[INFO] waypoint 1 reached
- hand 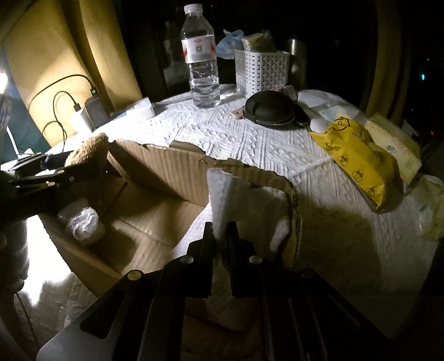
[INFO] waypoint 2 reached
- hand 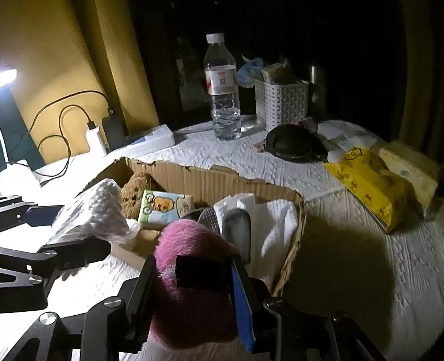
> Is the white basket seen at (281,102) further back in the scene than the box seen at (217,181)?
Yep.
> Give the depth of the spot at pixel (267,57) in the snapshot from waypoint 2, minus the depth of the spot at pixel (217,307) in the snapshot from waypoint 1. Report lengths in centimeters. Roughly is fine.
36 cm.
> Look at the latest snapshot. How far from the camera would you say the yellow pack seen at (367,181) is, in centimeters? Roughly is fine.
Around 27 cm.
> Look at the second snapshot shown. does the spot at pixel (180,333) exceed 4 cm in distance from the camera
Yep.
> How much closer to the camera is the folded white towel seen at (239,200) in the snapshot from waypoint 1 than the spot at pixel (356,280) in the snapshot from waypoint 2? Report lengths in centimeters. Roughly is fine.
8 cm.
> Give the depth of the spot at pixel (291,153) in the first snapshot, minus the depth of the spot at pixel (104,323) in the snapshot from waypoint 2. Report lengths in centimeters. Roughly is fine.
18 cm.
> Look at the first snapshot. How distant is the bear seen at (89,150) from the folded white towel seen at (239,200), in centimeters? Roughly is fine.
Around 16 cm.
